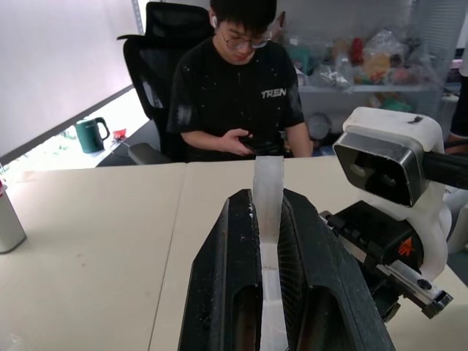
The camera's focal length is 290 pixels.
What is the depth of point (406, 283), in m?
0.14
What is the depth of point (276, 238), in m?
0.09
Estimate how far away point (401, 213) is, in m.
0.16
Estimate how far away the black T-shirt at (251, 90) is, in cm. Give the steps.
Physical size ≈ 43.3 cm
Edge pixels: (174, 82), (298, 95)
Apparent size = √((298 - 174)² + (95 - 82)²) = 125 px
Depth = focal length · physical size / apparent size = 290 · 43.3 / 125 = 100.5 cm
